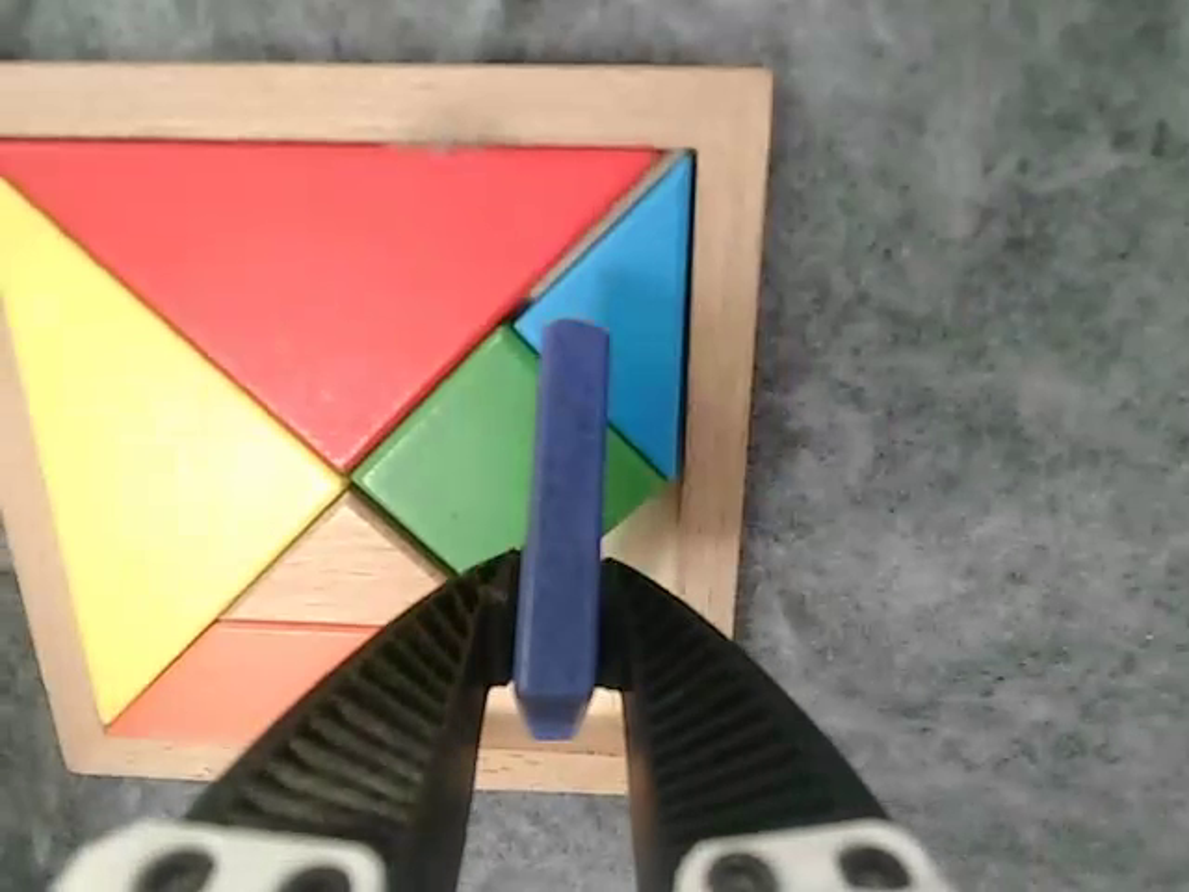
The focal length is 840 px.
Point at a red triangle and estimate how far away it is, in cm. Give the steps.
Location: (355, 244)
Edges: (324, 457), (329, 145)
Apparent size = √((329 - 324)² + (457 - 145)²) = 312 px
Physical size ≈ 4.7 cm
Depth = focal length × physical size / apparent size = 840 × 4.7 / 312 = 12.7 cm
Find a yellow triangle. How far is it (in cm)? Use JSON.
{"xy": [151, 484], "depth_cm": 13.7}
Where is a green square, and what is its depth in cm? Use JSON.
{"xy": [467, 467], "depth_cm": 13.3}
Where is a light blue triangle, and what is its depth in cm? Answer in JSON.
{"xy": [641, 316], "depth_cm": 12.5}
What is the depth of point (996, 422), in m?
0.137
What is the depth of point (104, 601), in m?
0.145
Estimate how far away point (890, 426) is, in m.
0.139
